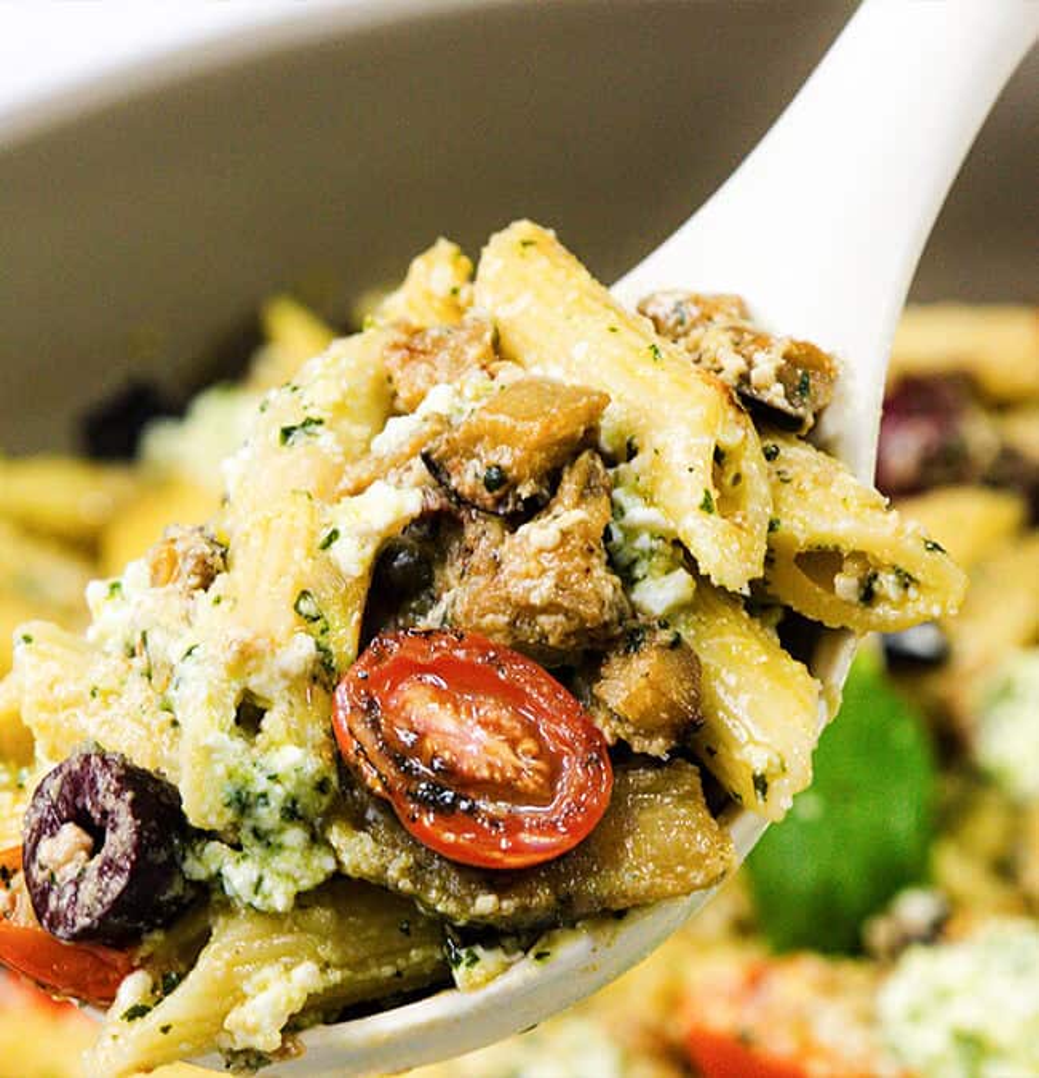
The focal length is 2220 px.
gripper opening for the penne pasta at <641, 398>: 1.1 cm.
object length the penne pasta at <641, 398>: 4.4 cm.
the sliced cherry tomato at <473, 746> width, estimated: 2.0 cm.
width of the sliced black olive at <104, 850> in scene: 1.6 cm.
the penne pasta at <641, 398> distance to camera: 23.3 cm.
